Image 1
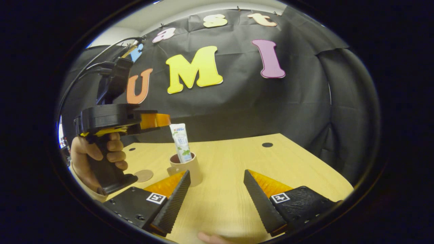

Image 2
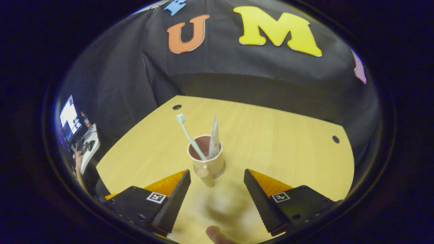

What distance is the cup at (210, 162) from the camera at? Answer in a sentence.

Relative to the camera, the cup at (210, 162) sits at a depth of 20.6 cm.

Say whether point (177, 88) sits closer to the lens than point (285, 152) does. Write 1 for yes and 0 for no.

0

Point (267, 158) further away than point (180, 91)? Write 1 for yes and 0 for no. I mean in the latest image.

0

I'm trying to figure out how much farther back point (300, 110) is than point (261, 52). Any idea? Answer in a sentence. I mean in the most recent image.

Point (300, 110) sits deeper in the scene than point (261, 52), by 8.8 cm.

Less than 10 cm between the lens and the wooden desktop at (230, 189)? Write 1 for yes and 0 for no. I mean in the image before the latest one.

0

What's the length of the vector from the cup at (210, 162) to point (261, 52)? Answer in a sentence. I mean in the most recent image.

Point (261, 52) lies at a distance from the cup at (210, 162) of about 45.4 cm.

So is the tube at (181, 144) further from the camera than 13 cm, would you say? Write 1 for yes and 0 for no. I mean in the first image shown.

1

